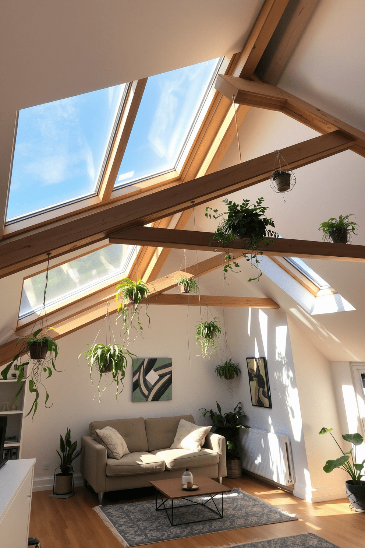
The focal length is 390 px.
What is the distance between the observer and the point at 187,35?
219 centimetres

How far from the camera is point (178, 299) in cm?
580

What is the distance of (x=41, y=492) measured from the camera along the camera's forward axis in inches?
224

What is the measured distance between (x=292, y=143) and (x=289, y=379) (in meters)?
3.51

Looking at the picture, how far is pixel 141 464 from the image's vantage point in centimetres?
534

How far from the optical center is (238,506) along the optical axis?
492cm

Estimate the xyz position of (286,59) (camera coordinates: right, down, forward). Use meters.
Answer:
(0.78, -1.60, 2.91)

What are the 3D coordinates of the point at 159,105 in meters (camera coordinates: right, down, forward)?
(-0.20, -1.48, 3.42)

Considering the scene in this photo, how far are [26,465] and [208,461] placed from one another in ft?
11.6

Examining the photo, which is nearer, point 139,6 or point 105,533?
point 139,6

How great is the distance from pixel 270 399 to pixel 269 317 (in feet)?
4.24

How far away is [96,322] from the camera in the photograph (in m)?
6.68

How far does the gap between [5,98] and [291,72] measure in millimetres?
2140

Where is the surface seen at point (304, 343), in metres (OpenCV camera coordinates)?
(1.85, 1.04, 5.86)

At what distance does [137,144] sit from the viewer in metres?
3.64

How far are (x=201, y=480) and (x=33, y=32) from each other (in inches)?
194

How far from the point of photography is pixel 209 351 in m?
7.30

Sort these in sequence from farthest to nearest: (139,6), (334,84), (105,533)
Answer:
(105,533), (334,84), (139,6)

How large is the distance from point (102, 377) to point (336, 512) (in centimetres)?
388

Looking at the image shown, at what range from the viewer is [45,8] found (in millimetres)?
1557

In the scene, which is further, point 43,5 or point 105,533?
point 105,533

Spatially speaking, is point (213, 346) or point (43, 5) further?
point (213, 346)

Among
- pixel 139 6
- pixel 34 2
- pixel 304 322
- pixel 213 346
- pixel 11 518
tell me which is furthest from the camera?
pixel 213 346
